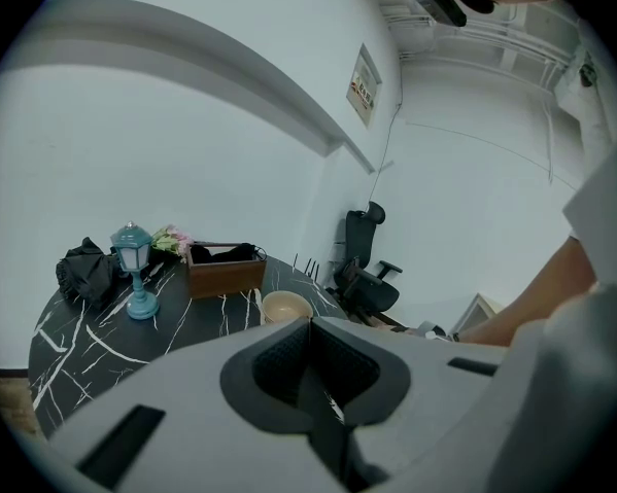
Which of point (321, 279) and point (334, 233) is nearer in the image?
point (334, 233)

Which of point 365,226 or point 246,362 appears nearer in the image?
point 246,362

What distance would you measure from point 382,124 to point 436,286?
1.585 meters

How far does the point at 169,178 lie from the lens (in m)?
0.417

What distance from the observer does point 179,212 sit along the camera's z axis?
1.625 feet

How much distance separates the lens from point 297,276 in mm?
591

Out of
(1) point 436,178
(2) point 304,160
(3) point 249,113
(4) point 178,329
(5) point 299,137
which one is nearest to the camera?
(4) point 178,329

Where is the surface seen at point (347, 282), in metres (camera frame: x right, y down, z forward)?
(0.332, 0.307, 1.284)

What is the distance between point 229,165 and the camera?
568 mm

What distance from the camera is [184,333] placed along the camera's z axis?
0.755 ft

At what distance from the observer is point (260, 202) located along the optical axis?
771mm

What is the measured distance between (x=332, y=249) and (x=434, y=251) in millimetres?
953

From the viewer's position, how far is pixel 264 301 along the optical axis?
0.329 m

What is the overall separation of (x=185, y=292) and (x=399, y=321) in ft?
5.777

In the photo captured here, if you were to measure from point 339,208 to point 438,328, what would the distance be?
113.2 centimetres

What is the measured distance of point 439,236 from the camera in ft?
3.837

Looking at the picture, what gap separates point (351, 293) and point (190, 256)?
1160 millimetres

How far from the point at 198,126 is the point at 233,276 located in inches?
22.10

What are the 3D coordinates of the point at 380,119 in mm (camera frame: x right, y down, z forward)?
(645, -1118, 1072)

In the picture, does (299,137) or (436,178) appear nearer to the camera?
(299,137)

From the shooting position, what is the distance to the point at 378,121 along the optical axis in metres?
1.064

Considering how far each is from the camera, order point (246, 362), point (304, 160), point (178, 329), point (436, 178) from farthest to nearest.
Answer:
point (436, 178) > point (304, 160) > point (178, 329) > point (246, 362)

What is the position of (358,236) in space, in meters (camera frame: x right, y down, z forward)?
(0.445, -0.090, 1.334)
